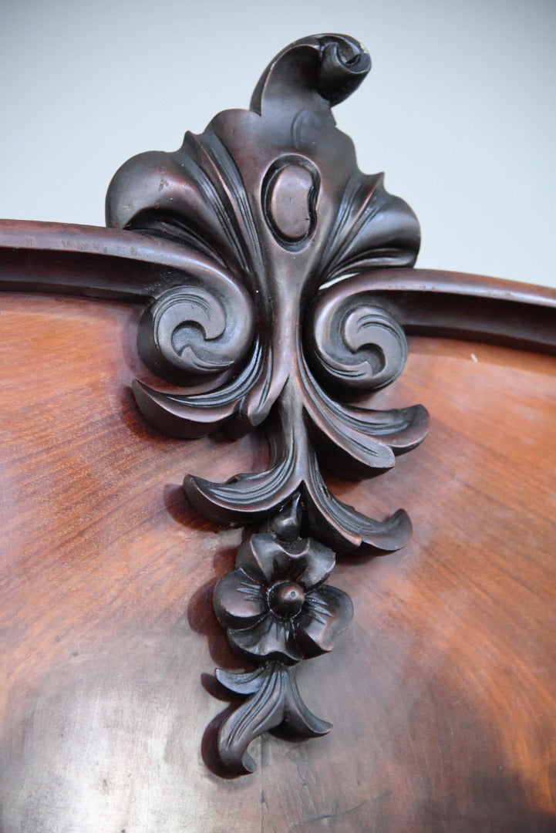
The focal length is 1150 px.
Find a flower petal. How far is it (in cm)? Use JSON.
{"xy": [267, 639], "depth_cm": 58.4}
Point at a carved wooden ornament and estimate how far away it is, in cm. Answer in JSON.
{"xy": [276, 355], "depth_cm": 60.3}
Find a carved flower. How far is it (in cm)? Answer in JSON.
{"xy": [282, 599], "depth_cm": 58.2}
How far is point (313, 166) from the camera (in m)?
0.62
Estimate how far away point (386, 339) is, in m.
0.63
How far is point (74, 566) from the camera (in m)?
0.57
